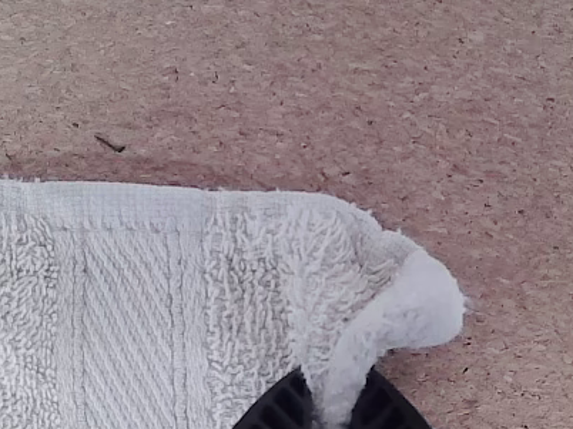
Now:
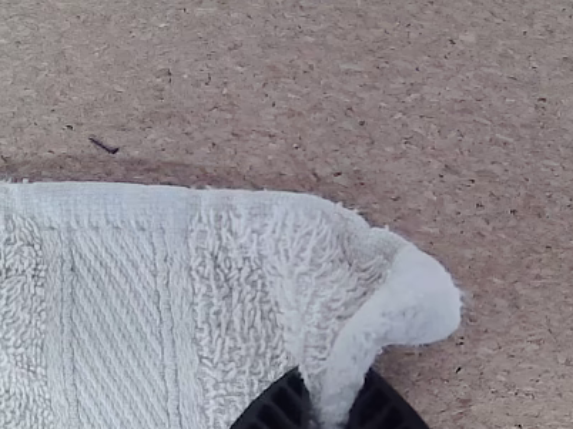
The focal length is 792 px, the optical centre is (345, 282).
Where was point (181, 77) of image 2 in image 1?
[188, 75]
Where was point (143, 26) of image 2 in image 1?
[149, 23]
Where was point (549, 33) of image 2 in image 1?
[557, 33]
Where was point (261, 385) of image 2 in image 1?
[268, 386]
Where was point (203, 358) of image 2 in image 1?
[212, 362]
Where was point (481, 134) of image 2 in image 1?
[489, 134]
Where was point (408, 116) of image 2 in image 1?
[416, 115]
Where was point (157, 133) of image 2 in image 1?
[164, 131]
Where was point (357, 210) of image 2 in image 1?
[370, 211]
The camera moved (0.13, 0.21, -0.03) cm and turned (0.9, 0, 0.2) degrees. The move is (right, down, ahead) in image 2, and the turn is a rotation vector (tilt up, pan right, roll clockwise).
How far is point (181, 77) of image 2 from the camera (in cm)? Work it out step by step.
In image 1: (188, 75)
Lens distortion: too large to triangulate
Depth ≈ 13.0 cm
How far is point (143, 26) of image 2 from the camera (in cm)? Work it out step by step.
In image 1: (149, 23)
Lens distortion: too large to triangulate
Depth ≈ 13.0 cm
